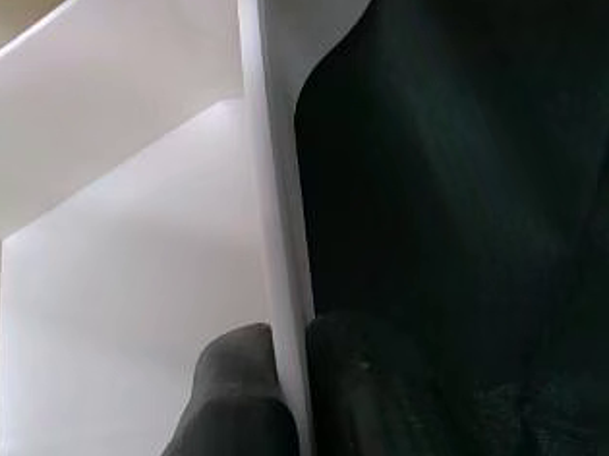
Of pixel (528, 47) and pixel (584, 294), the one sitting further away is pixel (528, 47).
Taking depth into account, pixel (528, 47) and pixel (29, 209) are 99mm apart.
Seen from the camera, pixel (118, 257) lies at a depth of 141mm.
